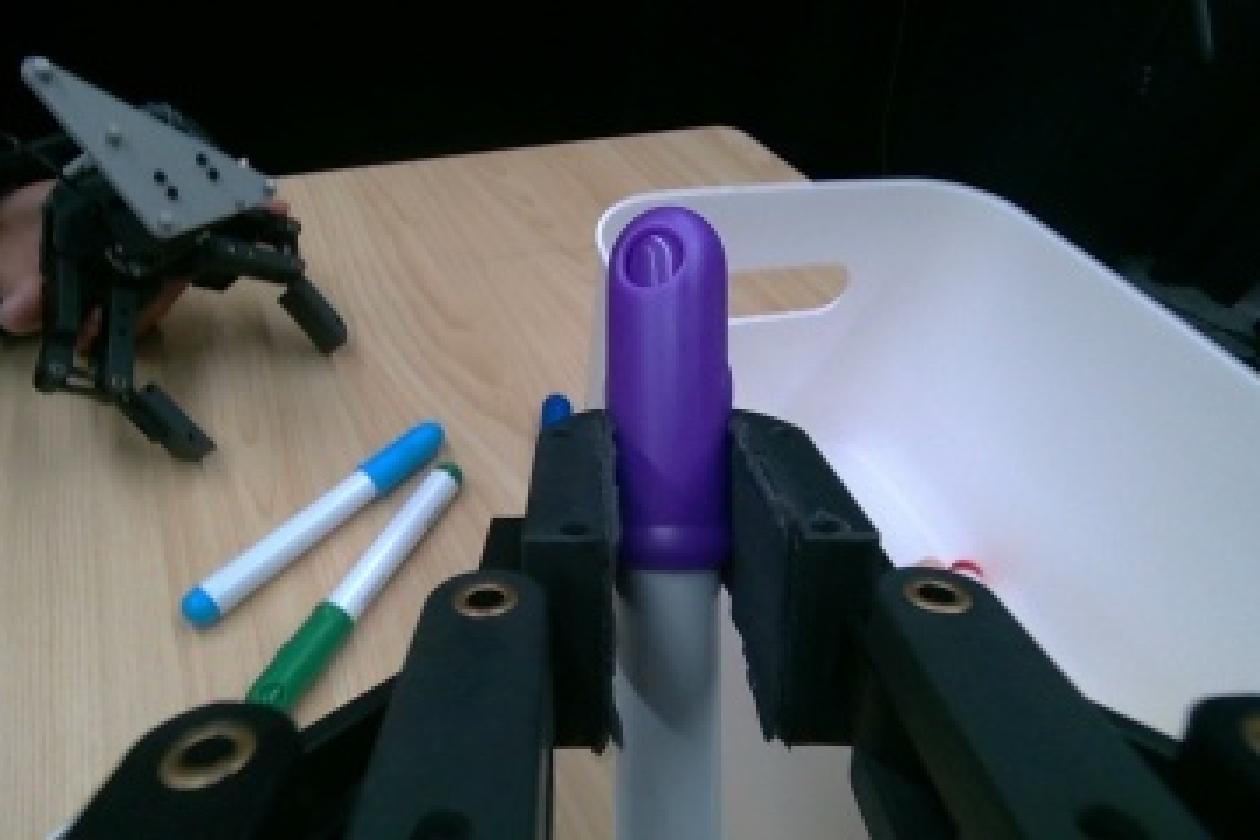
**Question:** Distance from the blue-capped marker seen at (x=215, y=596) to the purple-capped marker seen at (x=670, y=390) (inches)?
**Answer:** 10.2

**Question:** Judging by the image, how wide do you think the purple-capped marker seen at (x=670, y=390) is (inches)?
**Answer:** 0.6

**Question:** From the camera's point of view, is the blue-capped marker seen at (x=215, y=596) or the purple-capped marker seen at (x=670, y=390) farther away?
**Answer:** blue-capped marker

**Question:** Measure longest side of the purple-capped marker seen at (x=670, y=390). I need it in inches.
**Answer:** 1.9

